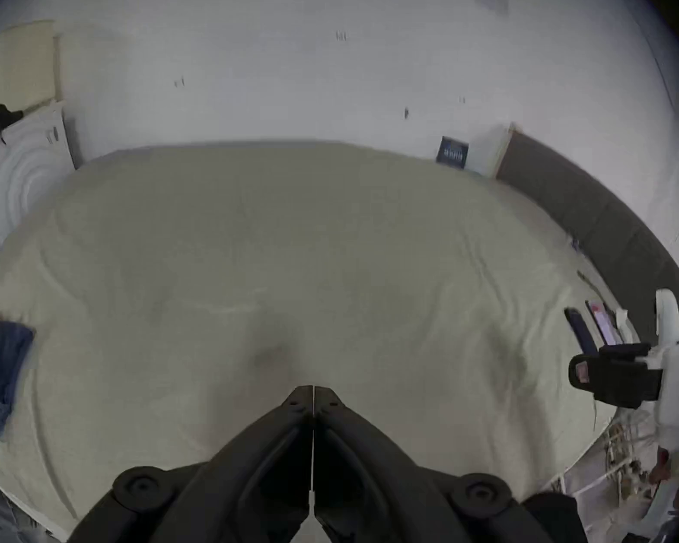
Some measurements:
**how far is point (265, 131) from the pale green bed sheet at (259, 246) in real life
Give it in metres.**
0.819 metres

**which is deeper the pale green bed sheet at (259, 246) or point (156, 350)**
The pale green bed sheet at (259, 246)

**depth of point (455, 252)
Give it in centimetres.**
45.6 centimetres

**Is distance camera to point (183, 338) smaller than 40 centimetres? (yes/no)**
Yes

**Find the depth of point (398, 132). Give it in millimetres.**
1016 millimetres

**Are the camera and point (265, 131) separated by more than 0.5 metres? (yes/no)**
Yes

